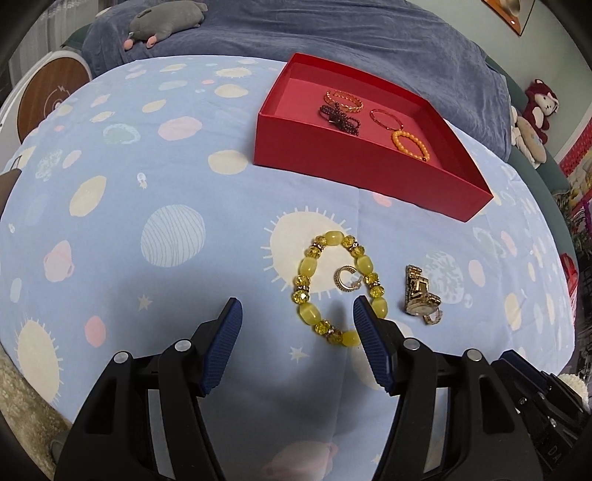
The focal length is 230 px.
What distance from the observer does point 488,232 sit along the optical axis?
0.712ft

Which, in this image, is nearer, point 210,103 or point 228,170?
point 228,170

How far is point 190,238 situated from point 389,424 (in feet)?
0.58

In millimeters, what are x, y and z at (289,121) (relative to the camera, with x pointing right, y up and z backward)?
(-5, 82, -142)

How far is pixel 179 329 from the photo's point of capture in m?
0.11

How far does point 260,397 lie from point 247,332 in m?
0.04

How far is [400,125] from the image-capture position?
0.29 meters

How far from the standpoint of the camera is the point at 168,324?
0.11 m

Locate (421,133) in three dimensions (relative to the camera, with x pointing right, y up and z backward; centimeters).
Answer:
(20.8, 17.8, -30.5)

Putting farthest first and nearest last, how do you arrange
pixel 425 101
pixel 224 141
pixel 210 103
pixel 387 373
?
pixel 425 101 > pixel 210 103 > pixel 224 141 > pixel 387 373

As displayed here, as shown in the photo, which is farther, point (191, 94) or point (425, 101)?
point (425, 101)

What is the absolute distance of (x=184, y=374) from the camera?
2.32 inches

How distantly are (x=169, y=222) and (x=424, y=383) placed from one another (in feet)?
0.53

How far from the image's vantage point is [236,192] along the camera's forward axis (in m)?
0.16

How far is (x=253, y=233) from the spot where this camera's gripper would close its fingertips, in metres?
0.05

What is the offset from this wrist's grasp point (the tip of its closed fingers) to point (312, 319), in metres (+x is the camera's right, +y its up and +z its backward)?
(0.009, -0.010, 0.006)

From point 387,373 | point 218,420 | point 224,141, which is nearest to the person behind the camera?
point 387,373

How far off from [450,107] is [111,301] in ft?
3.90

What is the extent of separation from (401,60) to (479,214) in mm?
1081

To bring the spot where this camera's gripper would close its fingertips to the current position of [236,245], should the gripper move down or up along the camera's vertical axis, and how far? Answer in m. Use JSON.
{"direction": "up", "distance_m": 0.032}

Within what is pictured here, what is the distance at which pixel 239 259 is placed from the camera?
136 mm

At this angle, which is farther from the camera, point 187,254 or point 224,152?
point 224,152

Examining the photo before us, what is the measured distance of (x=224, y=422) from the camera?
3.39 inches

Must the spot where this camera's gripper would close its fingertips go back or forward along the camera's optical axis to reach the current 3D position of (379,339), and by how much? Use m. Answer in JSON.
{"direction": "back", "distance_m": 0.050}

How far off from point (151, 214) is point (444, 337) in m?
0.23

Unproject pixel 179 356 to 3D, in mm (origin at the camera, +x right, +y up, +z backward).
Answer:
(-42, -41, -66)

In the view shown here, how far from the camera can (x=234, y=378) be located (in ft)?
0.33
